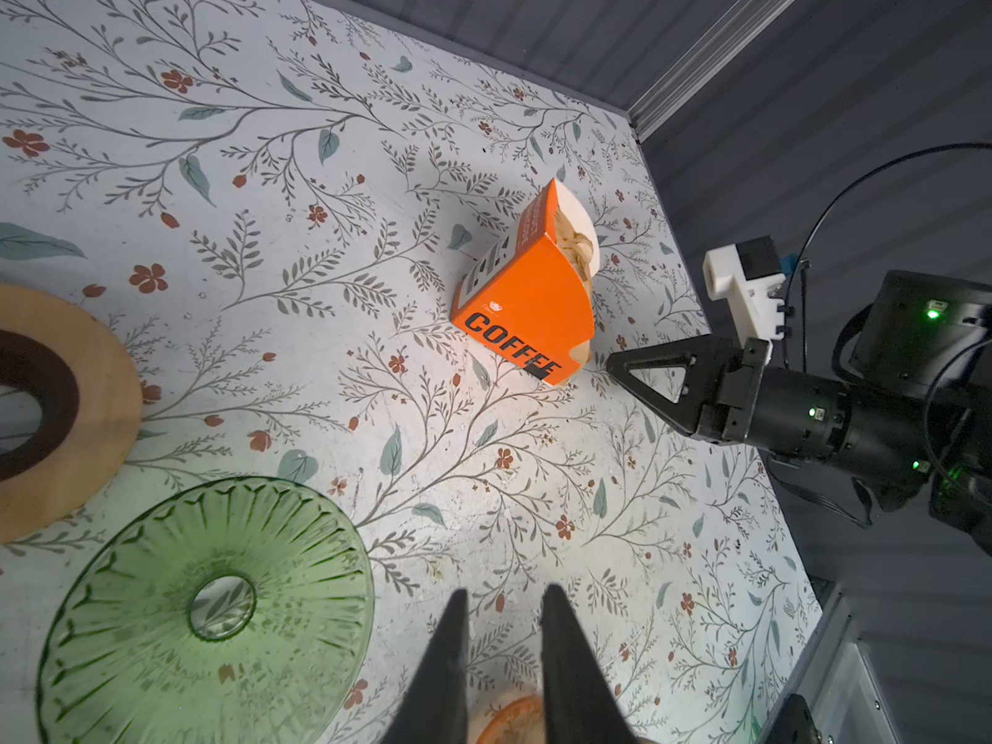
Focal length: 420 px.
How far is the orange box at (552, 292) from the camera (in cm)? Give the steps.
True span: about 9.0 cm
Opposite edges: (496, 243), (594, 328)
Apparent span = sqrt((594 - 496)^2 + (328 - 243)^2) = 130 px
Depth = focal length * true span / apparent span = 420 * 9.0 / 130 = 29.1 cm
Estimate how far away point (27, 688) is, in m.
0.164
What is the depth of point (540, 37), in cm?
50.9
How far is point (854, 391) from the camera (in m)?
0.273
